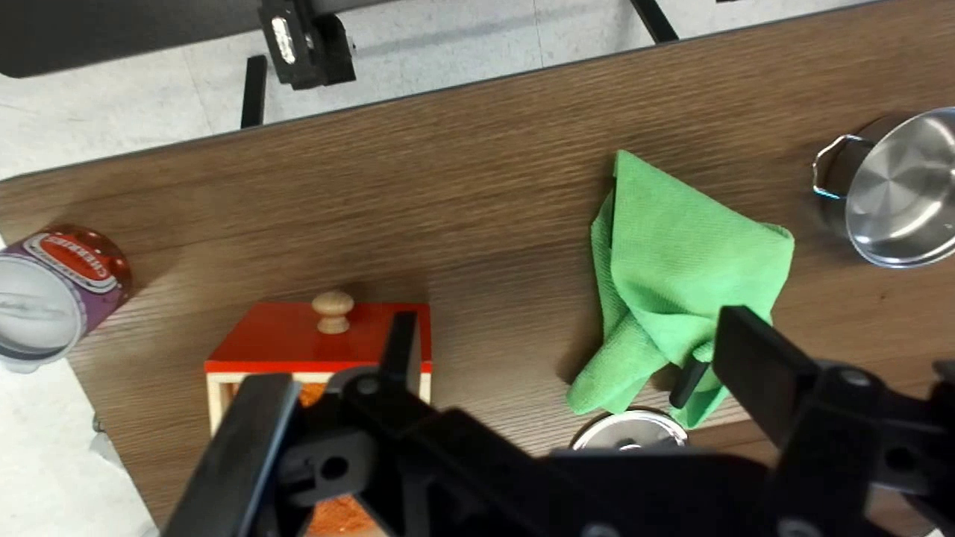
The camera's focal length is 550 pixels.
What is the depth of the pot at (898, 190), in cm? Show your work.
True size ≈ 9.5 cm
Opposite edges: (883, 117), (883, 265)
Size in pixels = 265 - 117 = 148 px
Depth = focal length * true size / size in pixels = 550 * 9.5 / 148 = 35.3 cm
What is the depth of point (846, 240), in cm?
35.8
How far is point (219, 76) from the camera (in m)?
1.00
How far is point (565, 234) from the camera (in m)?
0.36
